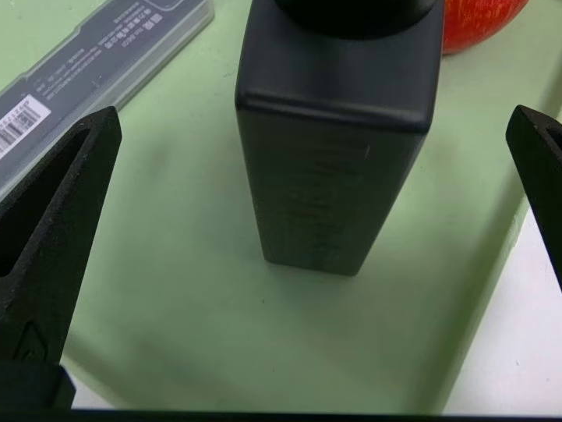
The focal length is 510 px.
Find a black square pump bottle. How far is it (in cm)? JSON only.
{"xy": [345, 21], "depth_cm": 8.2}
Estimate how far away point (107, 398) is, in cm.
15.4
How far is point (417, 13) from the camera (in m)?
0.09
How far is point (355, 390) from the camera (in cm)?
15.4
